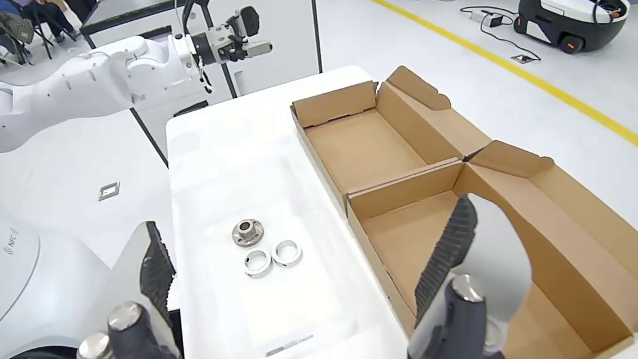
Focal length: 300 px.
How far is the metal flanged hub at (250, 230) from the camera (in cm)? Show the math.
Actual span ≈ 5.4 cm
Opposite edges: (233, 240), (261, 225)
Span in pixels = √((261 − 233)² + (240 − 225)²) = 32 px
Distance = focal length × actual span / span in pixels = 300 × 5.4 / 32 = 50.6 cm
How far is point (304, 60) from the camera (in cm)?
114.1
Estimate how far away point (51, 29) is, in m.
3.481
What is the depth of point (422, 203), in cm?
52.9
